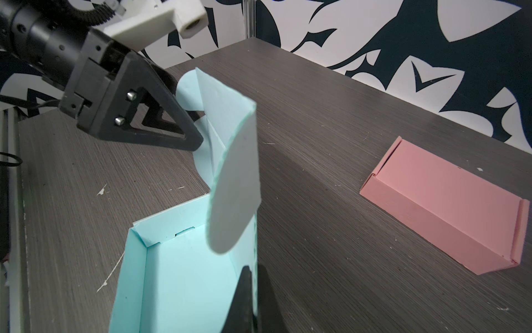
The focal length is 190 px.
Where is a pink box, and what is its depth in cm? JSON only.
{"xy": [462, 213], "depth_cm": 21.9}
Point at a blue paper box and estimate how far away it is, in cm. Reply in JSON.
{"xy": [191, 246], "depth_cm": 24.5}
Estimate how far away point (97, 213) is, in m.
0.284
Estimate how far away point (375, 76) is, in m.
0.494
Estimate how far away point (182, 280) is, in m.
0.222
